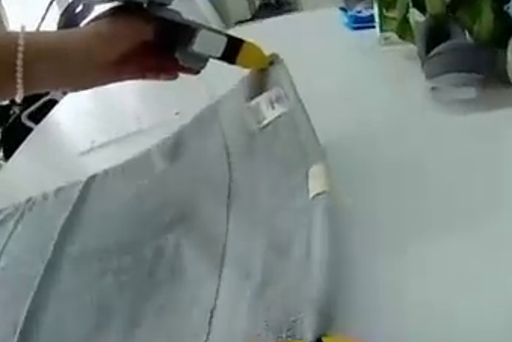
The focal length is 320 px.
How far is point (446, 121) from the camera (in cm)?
35.9
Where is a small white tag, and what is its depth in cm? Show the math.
Position in the image: (268, 105)
Endpoints: (250, 118), (286, 95)
Size in pixels = √((286 − 250)² + (118 − 95)²) = 43 px
Actual size ≈ 4.2 cm
Distance = focal length × actual size ÷ size in pixels = 320 × 4.2 ÷ 43 = 31.3 cm
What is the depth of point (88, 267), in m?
0.277
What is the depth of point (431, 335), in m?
0.192
